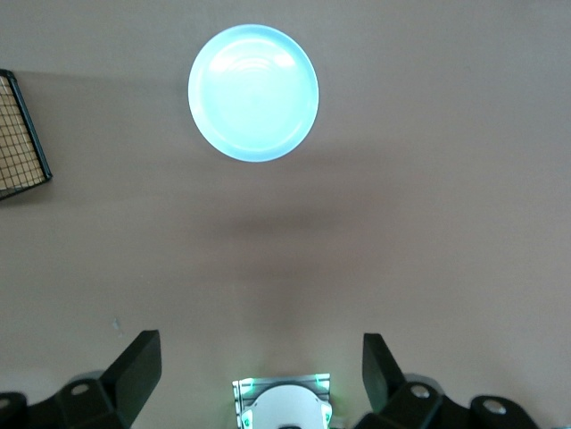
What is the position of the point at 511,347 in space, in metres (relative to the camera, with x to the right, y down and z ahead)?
(0.461, 0.270, 0.704)

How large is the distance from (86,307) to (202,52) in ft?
1.568

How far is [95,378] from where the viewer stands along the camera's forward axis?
113mm

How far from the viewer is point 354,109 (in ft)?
1.712

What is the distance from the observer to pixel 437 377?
0.722m

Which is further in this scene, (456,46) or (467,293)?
(467,293)

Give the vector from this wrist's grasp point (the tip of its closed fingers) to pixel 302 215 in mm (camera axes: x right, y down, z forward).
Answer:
(34, -60, 412)

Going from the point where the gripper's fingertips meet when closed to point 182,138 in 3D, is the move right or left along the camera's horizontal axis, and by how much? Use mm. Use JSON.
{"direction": "left", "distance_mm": 149}

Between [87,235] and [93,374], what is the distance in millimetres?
295

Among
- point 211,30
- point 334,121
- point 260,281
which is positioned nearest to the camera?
point 211,30

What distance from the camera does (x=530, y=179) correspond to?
578 millimetres

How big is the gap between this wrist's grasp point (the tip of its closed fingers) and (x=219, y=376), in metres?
0.596

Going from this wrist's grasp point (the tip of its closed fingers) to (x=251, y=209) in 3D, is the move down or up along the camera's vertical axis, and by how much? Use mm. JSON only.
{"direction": "up", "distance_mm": 70}

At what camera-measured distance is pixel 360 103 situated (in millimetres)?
519

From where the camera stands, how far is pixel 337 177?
1.826ft

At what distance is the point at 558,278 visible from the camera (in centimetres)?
65.2

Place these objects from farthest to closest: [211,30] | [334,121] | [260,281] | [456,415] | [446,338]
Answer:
[446,338] > [260,281] > [334,121] > [211,30] > [456,415]

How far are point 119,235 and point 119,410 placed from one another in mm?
506

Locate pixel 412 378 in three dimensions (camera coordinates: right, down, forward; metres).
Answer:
(0.261, 0.340, 0.717)

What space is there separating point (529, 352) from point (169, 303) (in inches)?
28.94

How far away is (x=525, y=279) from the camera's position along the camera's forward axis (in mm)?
648

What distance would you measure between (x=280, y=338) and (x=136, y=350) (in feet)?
1.848

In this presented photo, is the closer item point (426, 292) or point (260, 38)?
point (260, 38)

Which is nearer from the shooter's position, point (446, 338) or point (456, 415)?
point (456, 415)

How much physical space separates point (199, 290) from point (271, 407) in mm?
264

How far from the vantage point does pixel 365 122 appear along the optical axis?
52.9 cm

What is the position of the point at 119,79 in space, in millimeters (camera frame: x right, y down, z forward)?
(-239, -194, 487)
